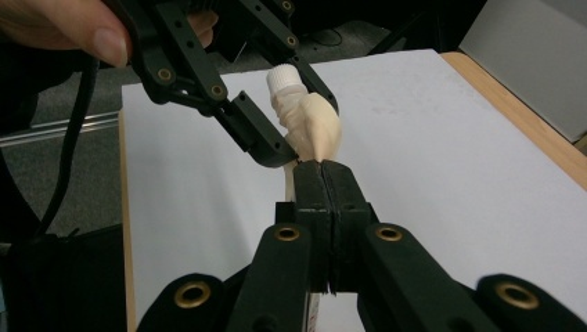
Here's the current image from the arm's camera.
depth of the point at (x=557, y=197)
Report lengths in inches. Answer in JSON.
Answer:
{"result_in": 13.7}
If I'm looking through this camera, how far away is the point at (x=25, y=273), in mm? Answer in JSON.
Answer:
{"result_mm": 317}
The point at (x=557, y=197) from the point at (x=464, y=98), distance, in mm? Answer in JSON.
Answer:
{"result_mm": 177}
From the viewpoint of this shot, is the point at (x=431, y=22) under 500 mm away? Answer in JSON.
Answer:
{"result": false}
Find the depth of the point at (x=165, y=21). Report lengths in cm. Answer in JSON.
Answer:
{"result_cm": 13.4}
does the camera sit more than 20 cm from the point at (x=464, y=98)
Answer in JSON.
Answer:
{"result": true}
